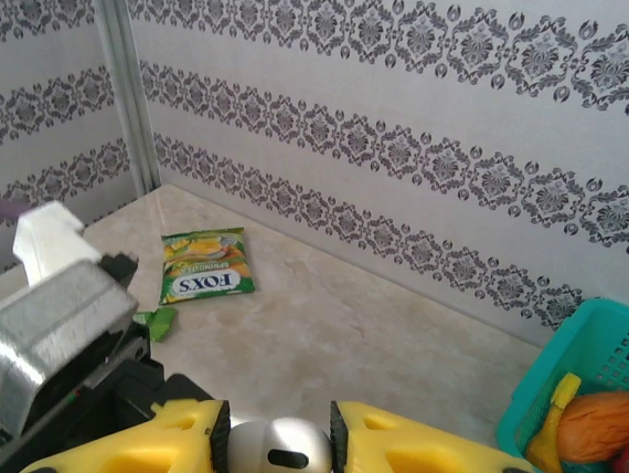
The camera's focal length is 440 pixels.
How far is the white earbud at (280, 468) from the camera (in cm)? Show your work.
Actual size ≈ 2.0 cm
Edge pixels: (230, 468), (331, 468)
Size in pixels = 331 − 230 = 101 px
Distance = focal length × actual size ÷ size in pixels = 440 × 2.0 ÷ 101 = 8.7 cm
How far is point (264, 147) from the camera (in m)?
0.685
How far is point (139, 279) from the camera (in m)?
0.672
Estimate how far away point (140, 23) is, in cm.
70.9
